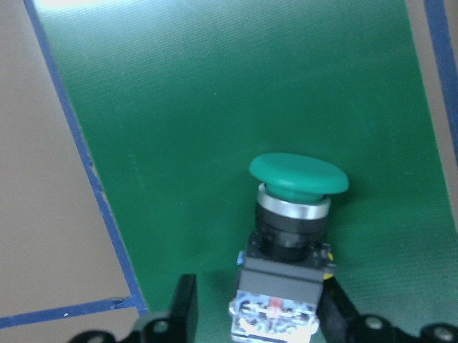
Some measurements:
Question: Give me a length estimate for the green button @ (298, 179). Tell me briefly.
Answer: 0.041 metres, roughly.

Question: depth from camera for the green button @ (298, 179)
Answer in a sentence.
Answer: The camera is 0.128 metres from the green button @ (298, 179).

